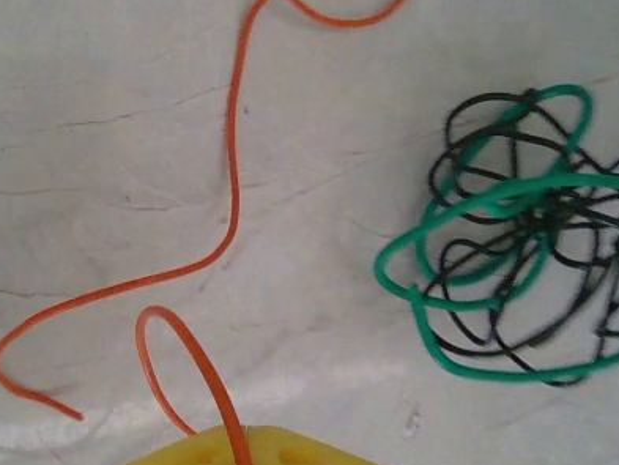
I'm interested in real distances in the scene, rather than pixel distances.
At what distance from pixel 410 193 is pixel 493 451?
93 mm

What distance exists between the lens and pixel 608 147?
0.203 meters

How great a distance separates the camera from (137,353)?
154 millimetres

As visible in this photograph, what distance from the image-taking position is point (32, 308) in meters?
0.141

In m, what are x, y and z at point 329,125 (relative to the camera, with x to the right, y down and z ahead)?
(0.005, -0.028, 0.163)

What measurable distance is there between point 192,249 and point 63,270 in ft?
0.105

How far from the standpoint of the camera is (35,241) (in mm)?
139

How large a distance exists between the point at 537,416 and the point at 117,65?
17.2 centimetres

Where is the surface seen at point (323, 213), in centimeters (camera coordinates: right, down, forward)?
(0.3, -0.5, 16.8)

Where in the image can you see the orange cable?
(235,161)

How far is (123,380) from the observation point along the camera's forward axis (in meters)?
0.154

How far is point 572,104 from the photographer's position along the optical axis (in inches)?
7.63

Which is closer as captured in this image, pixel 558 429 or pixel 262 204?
pixel 262 204

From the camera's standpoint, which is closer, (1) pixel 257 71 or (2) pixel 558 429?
(1) pixel 257 71

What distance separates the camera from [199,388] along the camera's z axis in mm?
163

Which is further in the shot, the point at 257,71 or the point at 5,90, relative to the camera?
the point at 257,71

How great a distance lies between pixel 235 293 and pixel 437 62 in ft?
0.274

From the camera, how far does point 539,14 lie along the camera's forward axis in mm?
183
